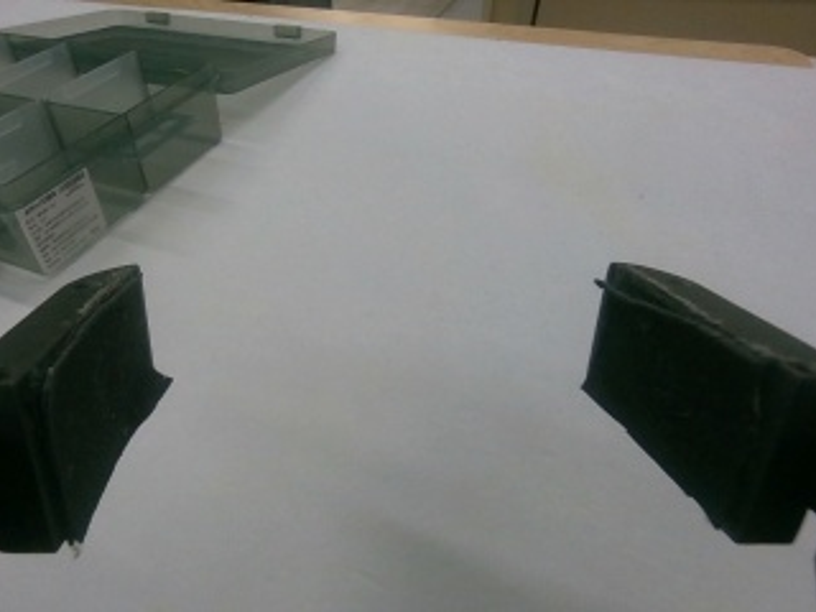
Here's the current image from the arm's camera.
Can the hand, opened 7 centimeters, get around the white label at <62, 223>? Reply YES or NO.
YES

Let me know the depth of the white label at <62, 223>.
about 21.2 centimeters

